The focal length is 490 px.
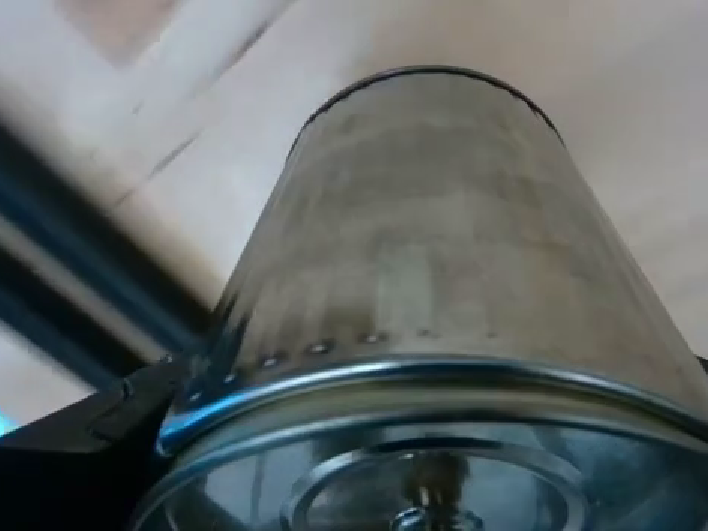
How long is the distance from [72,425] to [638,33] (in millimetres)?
152

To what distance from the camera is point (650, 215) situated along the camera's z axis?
0.152 meters

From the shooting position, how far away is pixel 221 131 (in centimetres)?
16.4

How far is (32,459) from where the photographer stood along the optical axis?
0.049 m

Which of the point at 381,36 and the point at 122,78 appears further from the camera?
the point at 122,78

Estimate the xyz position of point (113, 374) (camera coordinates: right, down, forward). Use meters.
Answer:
(-0.109, 0.050, 0.226)

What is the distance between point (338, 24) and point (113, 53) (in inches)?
2.87

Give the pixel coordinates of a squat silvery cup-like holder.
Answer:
(420, 279)

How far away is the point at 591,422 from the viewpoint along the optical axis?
50 millimetres

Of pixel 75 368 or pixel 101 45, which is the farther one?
pixel 75 368

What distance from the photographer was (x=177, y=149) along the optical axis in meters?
0.171

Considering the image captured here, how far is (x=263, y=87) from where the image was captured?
0.153m

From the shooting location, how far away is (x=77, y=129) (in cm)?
17.3

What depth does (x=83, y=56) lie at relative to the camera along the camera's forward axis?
158 mm

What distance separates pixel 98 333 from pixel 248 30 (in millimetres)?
152

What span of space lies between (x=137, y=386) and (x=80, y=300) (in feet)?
0.546

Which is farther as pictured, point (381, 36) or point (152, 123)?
point (152, 123)

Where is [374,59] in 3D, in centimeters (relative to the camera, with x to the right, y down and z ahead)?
(0.6, -6.0, 14.1)
